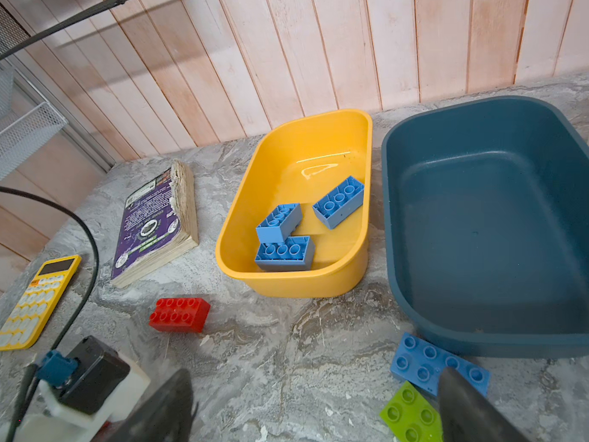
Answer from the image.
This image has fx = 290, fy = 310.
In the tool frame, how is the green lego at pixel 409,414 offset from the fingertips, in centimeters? right: 7.0, then down: 11.9, then forward: 6.1
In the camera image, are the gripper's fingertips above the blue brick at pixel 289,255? no
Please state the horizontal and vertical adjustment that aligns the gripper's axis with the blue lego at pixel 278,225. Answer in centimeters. left: 3.7, then down: 6.6
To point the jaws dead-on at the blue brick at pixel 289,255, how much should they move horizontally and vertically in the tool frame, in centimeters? left: 2.4, then down: 8.8
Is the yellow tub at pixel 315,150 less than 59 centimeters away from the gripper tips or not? yes
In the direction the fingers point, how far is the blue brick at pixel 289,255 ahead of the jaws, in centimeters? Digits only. 20.5
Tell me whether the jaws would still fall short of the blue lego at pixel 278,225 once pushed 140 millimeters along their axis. yes
